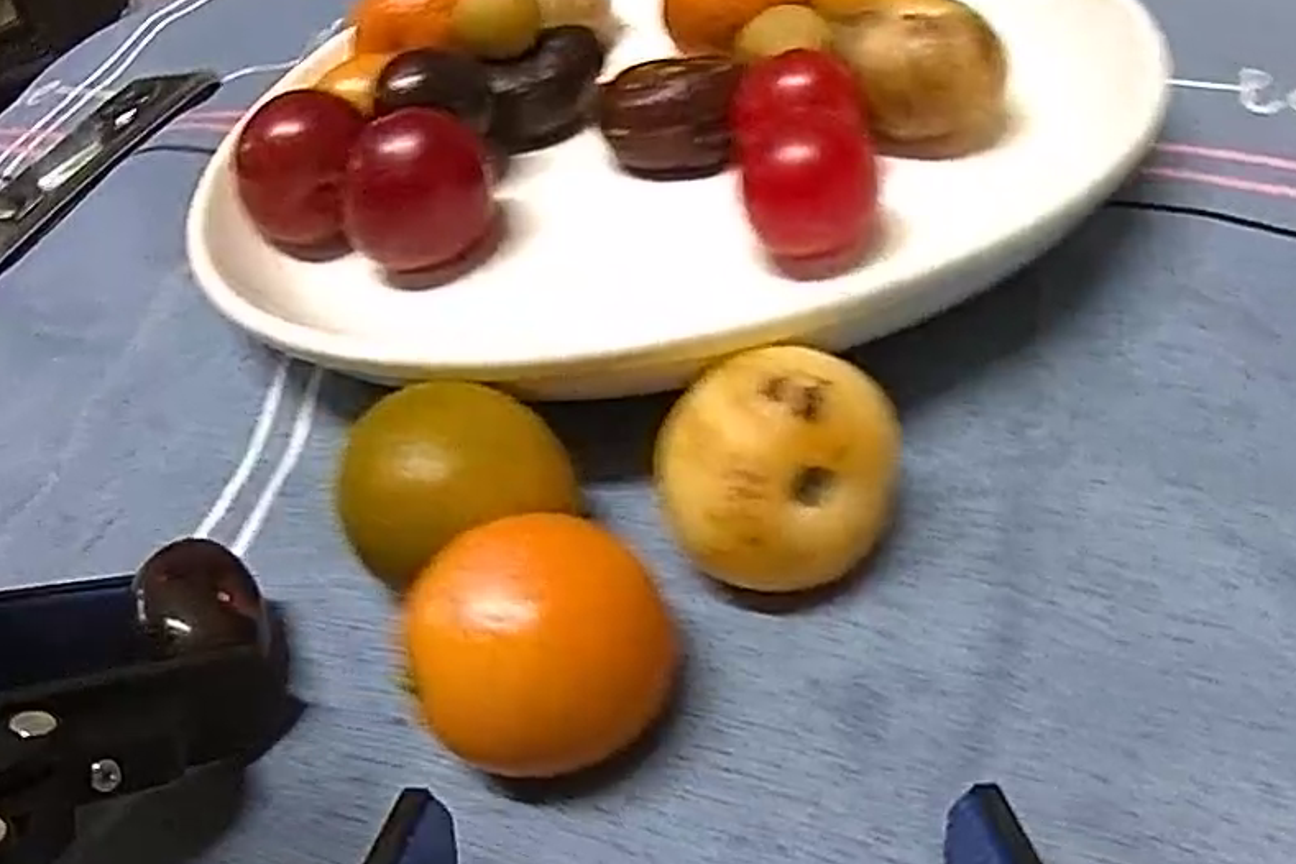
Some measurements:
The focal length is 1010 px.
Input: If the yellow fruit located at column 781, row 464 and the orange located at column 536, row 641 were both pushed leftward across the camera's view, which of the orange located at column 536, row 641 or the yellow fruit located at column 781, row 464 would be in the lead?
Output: The orange.
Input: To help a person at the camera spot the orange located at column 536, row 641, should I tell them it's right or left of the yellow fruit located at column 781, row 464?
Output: Left.
